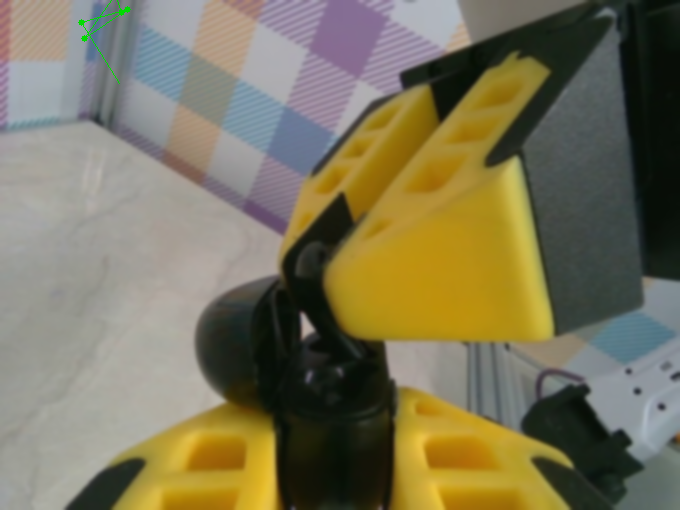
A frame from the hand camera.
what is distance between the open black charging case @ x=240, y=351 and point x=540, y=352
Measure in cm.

Measured point to point, the open black charging case @ x=240, y=351 and point x=540, y=352 are 75.1 centimetres apart.

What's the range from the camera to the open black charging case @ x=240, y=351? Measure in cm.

The camera is separated from the open black charging case @ x=240, y=351 by 6.7 centimetres.

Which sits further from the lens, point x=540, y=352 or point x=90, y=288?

Out of point x=90, y=288 and point x=540, y=352, the one further from the camera is point x=540, y=352.

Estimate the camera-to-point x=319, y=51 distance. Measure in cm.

The estimated depth of point x=319, y=51 from the camera is 61.5 centimetres.

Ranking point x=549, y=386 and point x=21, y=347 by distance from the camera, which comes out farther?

Looking at point x=549, y=386 and point x=21, y=347, the one further back is point x=549, y=386.

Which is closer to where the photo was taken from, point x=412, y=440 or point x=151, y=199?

Looking at point x=412, y=440 and point x=151, y=199, the camera sits closer to point x=412, y=440.

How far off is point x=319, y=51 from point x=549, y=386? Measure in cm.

distance from point x=549, y=386 to point x=319, y=51 is roughly 62.5 centimetres

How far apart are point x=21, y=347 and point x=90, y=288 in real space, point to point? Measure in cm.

The direct distance between point x=21, y=347 and point x=90, y=288 works out to 9.0 centimetres.

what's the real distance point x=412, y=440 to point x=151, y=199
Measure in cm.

Between point x=412, y=440 and point x=151, y=199, the distance is 59.4 centimetres.

